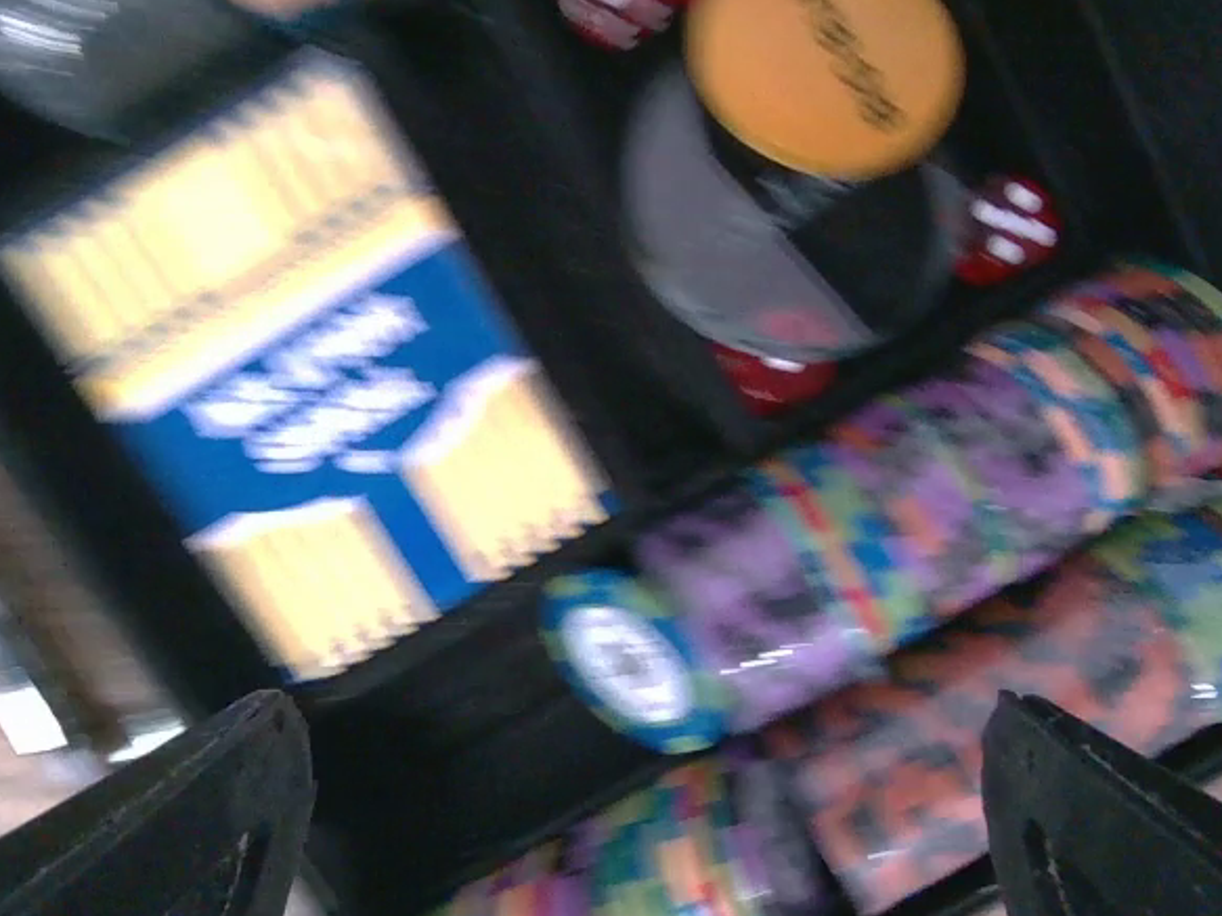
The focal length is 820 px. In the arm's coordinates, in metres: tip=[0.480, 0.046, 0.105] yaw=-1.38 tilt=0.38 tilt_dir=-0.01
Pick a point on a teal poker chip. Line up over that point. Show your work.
Teal poker chip: pixel (611, 631)
Spot straight below the gripper: (624, 626)
Error right in the picture: about -0.003 m
Error up in the picture: about -0.003 m
Picture right, in the arm's axes = (cos(yaw), sin(yaw)) = (cos(-1.38), sin(-1.38)) = (0.190, -0.982)
Picture up, in the arm's axes = (-sin(yaw), cos(yaw)) = (0.982, 0.190)
Move = error right * picture right + error up * picture up = -0.003 * (0.190, -0.982) + (-0.003) * (0.982, 0.190) = (-0.004, 0.002) m
New position = tip + move = (0.480, 0.046) + (-0.004, 0.002) = (0.476, 0.048) m
Length of the move = sqrt((-0.004)^2 + 0.002^2) = 0.004 m
Lined up to begin with (within 0.02 m)? 0.004 < 0.02, so yes
